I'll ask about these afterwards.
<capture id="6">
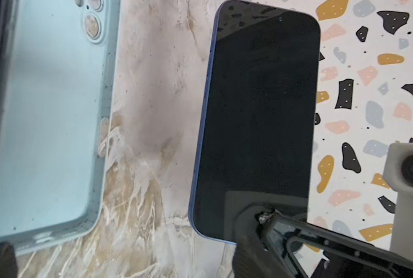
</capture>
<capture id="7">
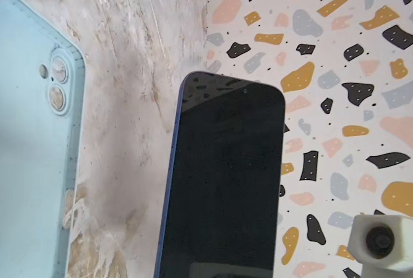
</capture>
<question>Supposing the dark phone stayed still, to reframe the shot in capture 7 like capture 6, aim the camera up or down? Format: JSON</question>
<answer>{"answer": "down"}</answer>
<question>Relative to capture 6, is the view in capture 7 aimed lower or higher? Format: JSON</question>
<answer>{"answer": "higher"}</answer>
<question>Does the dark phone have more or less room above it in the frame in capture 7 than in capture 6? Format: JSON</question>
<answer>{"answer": "more"}</answer>
